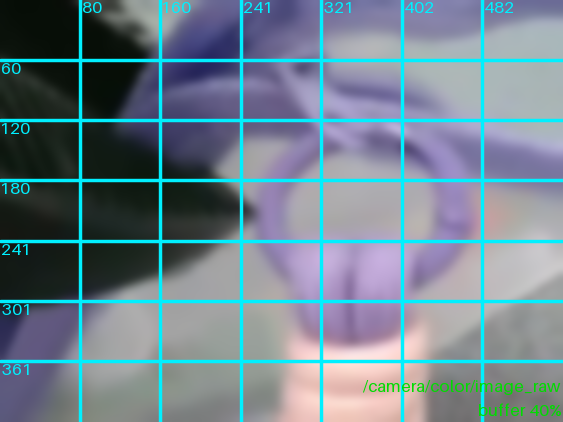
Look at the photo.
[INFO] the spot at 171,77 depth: 15.1cm.
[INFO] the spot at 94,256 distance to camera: 13.1cm.
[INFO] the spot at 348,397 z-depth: 11.0cm.
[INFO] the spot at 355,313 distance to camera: 11.1cm.
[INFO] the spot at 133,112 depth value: 15.1cm.
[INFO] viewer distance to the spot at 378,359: 11.1cm.
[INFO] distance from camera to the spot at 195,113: 15.0cm.
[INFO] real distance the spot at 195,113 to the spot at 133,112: 0.9cm.
